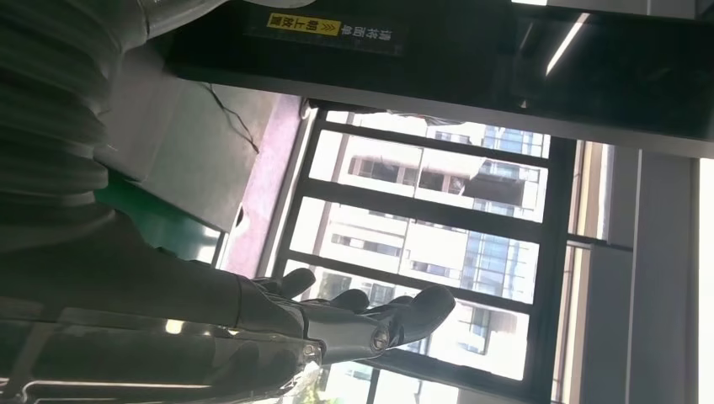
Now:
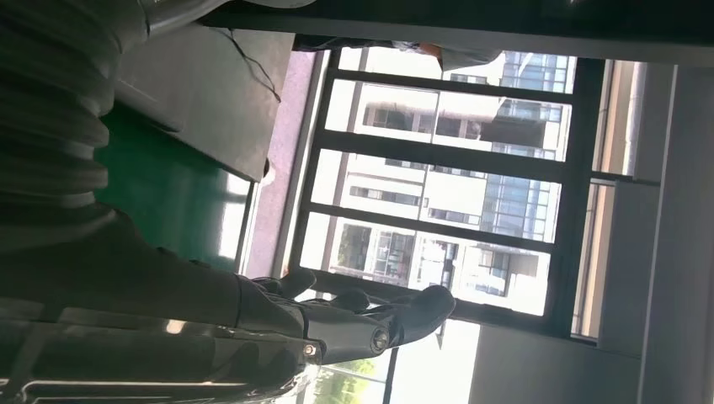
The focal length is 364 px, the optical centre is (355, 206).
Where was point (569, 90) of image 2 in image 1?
[546, 154]
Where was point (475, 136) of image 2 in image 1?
[457, 191]
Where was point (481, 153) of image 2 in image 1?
[462, 210]
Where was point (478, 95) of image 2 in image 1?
[460, 154]
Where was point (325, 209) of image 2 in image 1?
[304, 257]
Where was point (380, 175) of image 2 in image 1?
[363, 226]
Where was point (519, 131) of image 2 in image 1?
[499, 189]
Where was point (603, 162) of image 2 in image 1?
[578, 225]
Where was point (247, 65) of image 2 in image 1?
[226, 116]
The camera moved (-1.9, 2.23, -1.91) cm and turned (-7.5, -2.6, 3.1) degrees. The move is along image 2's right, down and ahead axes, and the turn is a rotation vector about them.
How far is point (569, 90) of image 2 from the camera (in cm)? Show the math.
Match in image 1: (546, 154)
Lens distortion: small
With the camera's turn undone = (546, 154) rotated by (7.5, 2.6, -3.1) degrees = (569, 91)
Parallax in y = 91 - 90 = 1 px, too small to triangulate
Depth ~ 256.6 cm
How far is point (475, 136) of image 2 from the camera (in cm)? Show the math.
Match in image 1: (457, 191)
Lens distortion: small
With the camera's turn undone = (457, 191) rotated by (7.5, 2.6, -3.1) degrees = (474, 136)
Parallax in x = 474 - 475 = -1 px, too small to triangulate
Depth ~ 264.6 cm
